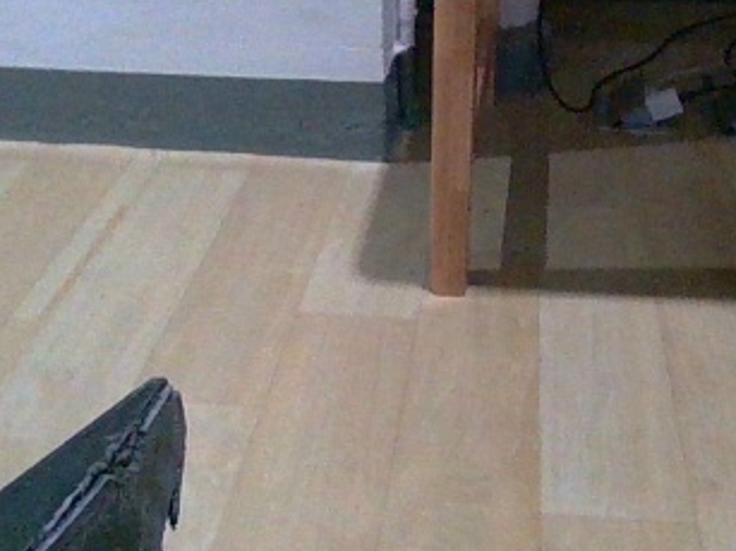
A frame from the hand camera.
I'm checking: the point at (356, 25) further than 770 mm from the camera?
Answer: Yep.
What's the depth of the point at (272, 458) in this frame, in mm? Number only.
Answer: 810
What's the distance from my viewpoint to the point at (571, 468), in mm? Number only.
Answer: 782
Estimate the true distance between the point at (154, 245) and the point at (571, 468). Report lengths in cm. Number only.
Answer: 53.8
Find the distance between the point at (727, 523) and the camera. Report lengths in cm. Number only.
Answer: 72.4
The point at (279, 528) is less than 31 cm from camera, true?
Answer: Nope.
